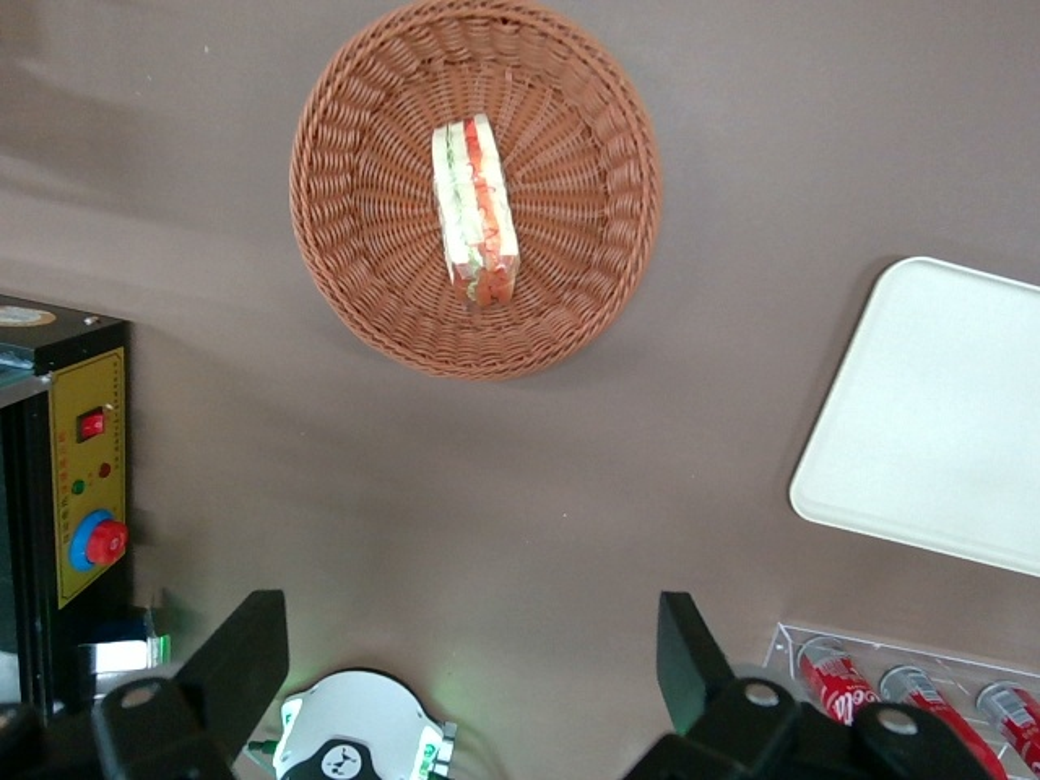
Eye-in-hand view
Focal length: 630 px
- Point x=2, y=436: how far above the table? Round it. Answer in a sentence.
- It's 14 centimetres up.
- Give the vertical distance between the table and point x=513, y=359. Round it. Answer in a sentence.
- Its height is 5 centimetres.
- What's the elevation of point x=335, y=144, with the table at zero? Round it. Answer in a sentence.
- Its height is 3 centimetres.
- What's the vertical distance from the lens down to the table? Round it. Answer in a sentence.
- It's 57 centimetres up.
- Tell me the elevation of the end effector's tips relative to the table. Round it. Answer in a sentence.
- The tips are 44 centimetres up.
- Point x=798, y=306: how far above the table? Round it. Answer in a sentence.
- It's 0 centimetres up.
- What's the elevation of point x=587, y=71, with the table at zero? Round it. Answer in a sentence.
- It's 5 centimetres up.
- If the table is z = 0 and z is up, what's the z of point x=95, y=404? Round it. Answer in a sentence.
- Its height is 6 centimetres.
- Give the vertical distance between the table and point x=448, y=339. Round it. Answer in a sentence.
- It's 3 centimetres up.
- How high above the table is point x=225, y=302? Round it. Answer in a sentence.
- It's 0 centimetres up.
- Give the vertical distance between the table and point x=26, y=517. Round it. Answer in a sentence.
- Its height is 13 centimetres.
